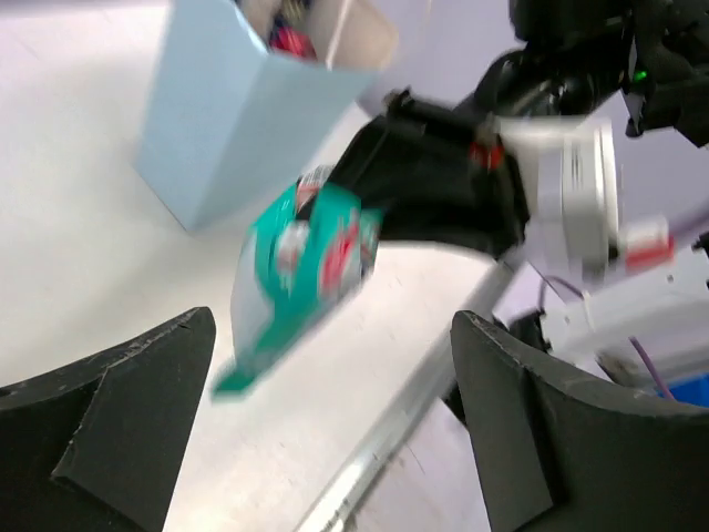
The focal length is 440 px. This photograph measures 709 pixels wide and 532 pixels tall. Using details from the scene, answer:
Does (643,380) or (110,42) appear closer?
(110,42)

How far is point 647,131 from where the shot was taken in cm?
25.2

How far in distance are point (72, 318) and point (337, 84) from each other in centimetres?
35.3

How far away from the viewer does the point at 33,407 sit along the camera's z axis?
0.221 ft

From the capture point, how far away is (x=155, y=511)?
107 mm

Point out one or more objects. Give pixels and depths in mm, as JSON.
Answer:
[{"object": "bag", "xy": [222, 133], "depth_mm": 404}, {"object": "packet", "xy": [301, 266], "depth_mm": 210}]

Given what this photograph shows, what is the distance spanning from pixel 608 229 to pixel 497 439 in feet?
0.388

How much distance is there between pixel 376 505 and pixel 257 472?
145 millimetres

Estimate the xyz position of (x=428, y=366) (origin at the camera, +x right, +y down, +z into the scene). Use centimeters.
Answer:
(11.8, 13.8, 62.7)

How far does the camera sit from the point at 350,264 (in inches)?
8.71

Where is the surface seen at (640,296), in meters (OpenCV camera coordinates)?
(0.309, 0.027, 0.452)

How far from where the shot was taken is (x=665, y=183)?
2.110 feet

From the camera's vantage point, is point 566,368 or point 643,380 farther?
point 643,380

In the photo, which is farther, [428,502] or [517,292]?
[517,292]

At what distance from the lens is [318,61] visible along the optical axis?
1.716 ft

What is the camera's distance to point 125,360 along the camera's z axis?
0.096 meters

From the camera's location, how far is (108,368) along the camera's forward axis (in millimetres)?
92

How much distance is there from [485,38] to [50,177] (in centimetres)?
65.3
